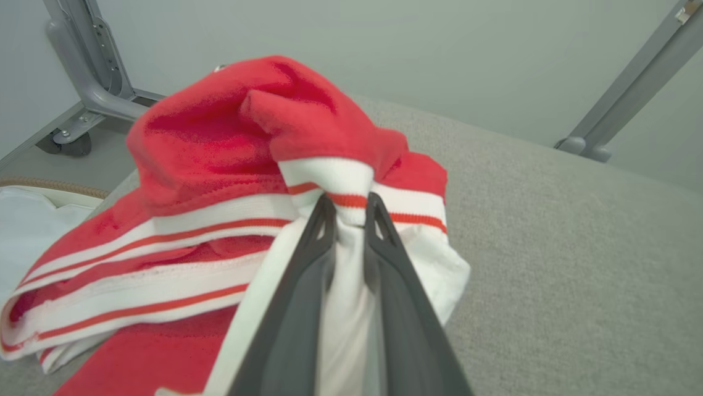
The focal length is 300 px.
1. depth of pixel (607, 23)
420 mm
2. i need the depth for pixel (500, 189)
234 mm
3. Estimate, in the real 3D scene, the distance from pixel (607, 23) to pixel (581, 102).
132 mm
4. How far from the camera would you say pixel (489, 170) is?
248 mm
5. Checking: how far is pixel (521, 44) from my camera right now?
467 mm
6. Is pixel (581, 102) at less than 700 mm from the camera?
yep
7. Report the depth value at pixel (360, 87).
577 mm
